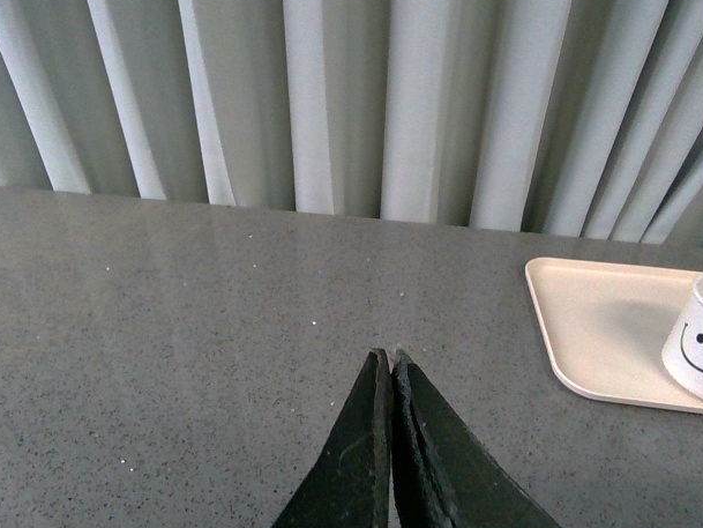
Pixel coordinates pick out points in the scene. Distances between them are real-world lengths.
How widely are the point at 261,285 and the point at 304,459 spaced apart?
0.764 ft

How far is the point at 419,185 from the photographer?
640mm

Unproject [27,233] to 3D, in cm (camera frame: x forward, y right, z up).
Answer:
(62.1, -44.6, 4.1)

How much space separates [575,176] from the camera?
1.975 ft

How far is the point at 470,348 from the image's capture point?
0.449 meters

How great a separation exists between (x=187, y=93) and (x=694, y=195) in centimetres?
68.2

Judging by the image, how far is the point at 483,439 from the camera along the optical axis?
36.0cm

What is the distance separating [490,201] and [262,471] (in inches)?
18.35

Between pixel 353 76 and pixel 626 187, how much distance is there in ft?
1.237

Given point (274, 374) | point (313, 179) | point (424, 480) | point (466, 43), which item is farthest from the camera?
point (313, 179)

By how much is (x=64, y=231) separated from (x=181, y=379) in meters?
0.364

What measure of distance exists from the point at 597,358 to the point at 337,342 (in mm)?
249

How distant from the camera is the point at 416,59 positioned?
543 millimetres

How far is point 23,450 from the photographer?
339 millimetres

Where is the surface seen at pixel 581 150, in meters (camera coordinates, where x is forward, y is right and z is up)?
(0.582, 0.289, 0.142)

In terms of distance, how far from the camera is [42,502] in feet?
1.007

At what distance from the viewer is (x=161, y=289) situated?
51.9cm

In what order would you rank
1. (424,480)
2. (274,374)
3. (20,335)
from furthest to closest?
(20,335) → (274,374) → (424,480)

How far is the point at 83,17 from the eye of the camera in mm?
602

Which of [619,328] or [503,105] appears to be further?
[503,105]

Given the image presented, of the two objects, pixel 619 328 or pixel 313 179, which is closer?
pixel 619 328

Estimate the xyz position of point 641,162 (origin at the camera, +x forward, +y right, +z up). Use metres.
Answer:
(0.569, 0.357, 0.125)

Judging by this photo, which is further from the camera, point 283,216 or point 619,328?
point 283,216
